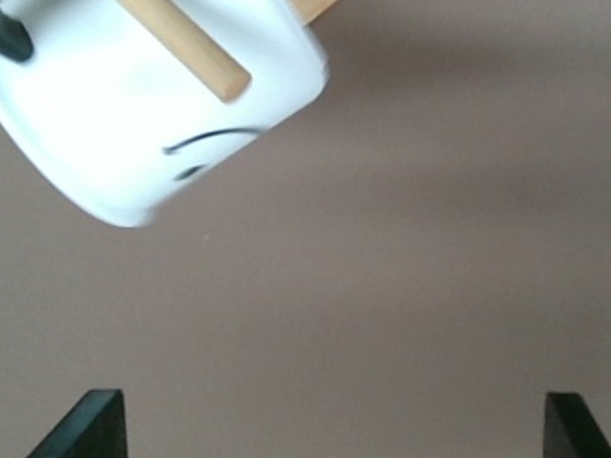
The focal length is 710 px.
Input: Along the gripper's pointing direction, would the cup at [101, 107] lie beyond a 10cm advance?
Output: nope
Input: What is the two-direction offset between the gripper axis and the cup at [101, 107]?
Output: 7.1cm to the left, 7.4cm up
